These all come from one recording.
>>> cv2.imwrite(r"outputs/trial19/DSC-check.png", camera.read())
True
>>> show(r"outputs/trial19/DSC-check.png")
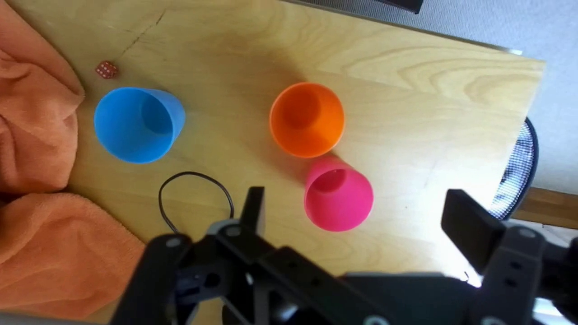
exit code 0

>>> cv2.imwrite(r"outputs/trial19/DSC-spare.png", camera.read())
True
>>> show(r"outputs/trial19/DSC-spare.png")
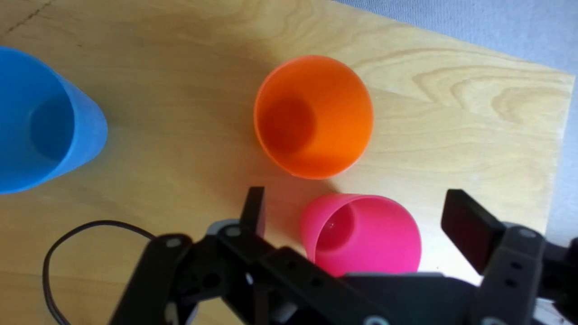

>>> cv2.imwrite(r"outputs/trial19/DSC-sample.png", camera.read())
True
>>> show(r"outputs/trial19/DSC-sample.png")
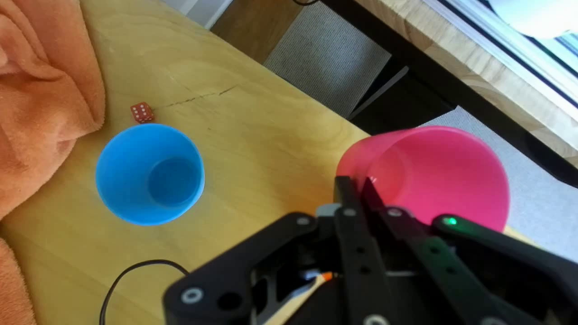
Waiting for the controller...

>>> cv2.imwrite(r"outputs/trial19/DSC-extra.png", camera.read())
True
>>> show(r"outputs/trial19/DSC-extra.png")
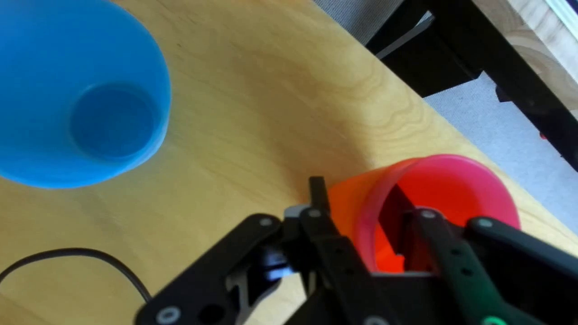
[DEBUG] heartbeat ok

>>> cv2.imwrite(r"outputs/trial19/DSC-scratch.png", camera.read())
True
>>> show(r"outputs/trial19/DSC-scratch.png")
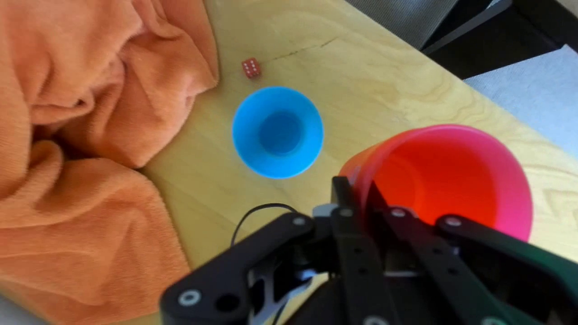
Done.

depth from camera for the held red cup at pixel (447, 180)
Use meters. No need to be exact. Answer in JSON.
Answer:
{"answer_m": 0.20}
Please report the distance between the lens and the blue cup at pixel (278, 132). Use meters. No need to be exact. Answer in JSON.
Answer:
{"answer_m": 0.36}
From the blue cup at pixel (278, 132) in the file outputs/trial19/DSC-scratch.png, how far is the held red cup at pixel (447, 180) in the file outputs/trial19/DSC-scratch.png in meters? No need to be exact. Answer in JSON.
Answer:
{"answer_m": 0.19}
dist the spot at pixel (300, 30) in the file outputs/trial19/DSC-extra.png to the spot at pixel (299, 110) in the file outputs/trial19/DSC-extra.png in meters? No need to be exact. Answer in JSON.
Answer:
{"answer_m": 0.06}
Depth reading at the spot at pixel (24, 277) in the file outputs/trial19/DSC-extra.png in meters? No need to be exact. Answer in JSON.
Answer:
{"answer_m": 0.19}
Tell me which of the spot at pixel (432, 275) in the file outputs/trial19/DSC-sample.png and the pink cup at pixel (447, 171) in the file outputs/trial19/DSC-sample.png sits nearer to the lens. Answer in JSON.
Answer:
{"answer": "spot at pixel (432, 275) in the file outputs/trial19/DSC-sample.png"}
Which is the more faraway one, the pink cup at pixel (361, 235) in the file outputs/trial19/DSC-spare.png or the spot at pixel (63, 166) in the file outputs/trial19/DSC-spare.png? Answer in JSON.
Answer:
{"answer": "pink cup at pixel (361, 235) in the file outputs/trial19/DSC-spare.png"}
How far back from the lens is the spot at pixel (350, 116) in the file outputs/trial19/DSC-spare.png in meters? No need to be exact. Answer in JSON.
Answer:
{"answer_m": 0.23}
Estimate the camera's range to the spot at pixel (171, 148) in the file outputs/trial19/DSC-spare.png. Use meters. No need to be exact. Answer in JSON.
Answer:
{"answer_m": 0.27}
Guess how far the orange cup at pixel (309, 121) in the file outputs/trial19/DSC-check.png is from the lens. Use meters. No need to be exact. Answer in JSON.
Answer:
{"answer_m": 0.41}
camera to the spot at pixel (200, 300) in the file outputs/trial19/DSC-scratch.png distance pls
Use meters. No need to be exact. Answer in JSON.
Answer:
{"answer_m": 0.08}
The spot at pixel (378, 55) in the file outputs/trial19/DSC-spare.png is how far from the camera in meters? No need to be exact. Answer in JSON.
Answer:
{"answer_m": 0.30}
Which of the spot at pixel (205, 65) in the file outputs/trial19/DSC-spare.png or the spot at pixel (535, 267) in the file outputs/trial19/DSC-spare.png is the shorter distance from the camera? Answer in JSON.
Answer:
{"answer": "spot at pixel (535, 267) in the file outputs/trial19/DSC-spare.png"}
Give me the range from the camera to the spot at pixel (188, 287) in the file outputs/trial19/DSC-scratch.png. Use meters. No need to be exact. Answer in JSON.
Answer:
{"answer_m": 0.09}
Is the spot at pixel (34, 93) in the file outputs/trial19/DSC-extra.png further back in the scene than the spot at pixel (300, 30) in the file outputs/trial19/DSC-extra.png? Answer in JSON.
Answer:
{"answer": false}
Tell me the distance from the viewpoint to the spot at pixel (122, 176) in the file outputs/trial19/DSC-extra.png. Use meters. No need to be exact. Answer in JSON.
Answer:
{"answer_m": 0.20}
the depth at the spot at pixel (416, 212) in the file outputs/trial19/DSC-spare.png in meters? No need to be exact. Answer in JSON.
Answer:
{"answer_m": 0.31}
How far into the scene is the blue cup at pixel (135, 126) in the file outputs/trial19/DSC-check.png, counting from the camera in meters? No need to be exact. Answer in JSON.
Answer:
{"answer_m": 0.39}
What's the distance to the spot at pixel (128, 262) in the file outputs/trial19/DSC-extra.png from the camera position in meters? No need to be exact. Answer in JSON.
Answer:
{"answer_m": 0.20}
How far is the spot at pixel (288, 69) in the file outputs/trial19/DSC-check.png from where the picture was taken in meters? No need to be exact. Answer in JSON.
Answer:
{"answer_m": 0.40}
